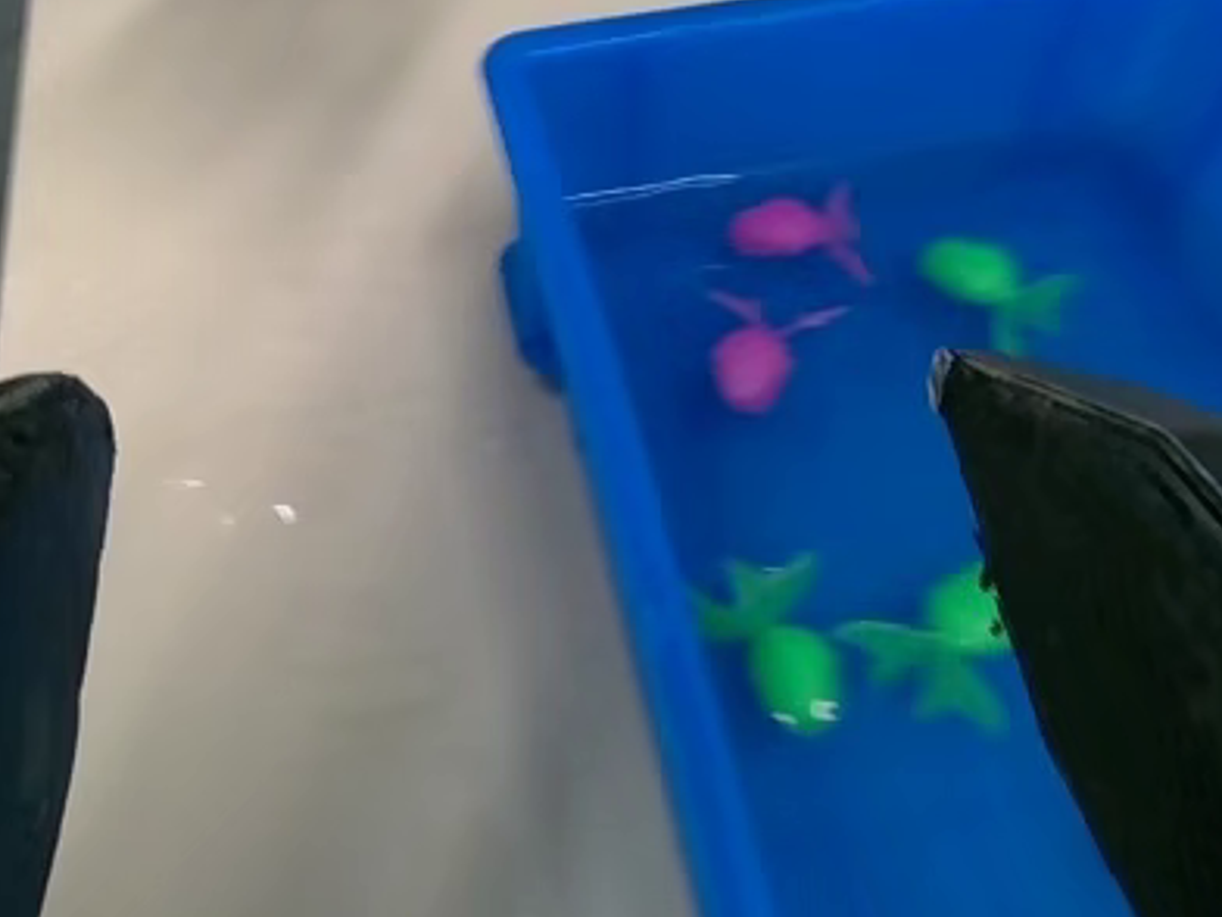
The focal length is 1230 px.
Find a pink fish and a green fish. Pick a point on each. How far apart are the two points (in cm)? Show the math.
Pink fish: at (784, 229), depth ≈ 32.8 cm
Green fish: at (971, 269), depth ≈ 31.7 cm
Difference in the image plane ≈ 4.7 cm
Depth difference = 32.8 − 31.7 = 1.1 cm
Total distance = √(difference in the image plane² + depth difference²) = √(4.7² + 1.1²) = 4.8 cm
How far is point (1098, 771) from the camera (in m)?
0.08
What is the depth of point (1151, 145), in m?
0.33
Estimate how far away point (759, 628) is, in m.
0.27
